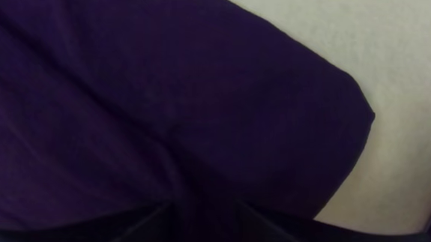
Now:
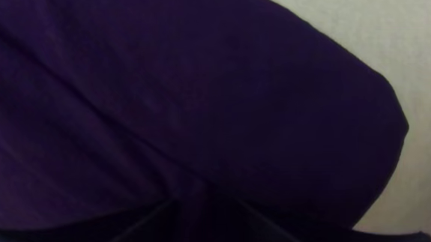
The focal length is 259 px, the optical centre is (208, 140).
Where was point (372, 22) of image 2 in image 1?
[347, 31]
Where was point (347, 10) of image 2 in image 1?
[324, 21]
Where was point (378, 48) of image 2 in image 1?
[352, 54]
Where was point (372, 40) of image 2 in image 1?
[346, 47]
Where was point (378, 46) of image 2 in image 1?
[351, 53]
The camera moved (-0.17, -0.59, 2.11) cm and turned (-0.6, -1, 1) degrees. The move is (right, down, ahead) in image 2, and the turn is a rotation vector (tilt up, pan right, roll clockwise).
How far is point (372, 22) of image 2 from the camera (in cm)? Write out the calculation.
In image 1: (347, 31)
Lens distortion: too large to triangulate
Depth ≈ 10.3 cm
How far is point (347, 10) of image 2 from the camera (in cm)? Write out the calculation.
In image 1: (324, 21)
Lens distortion: too large to triangulate
Depth ≈ 10.3 cm
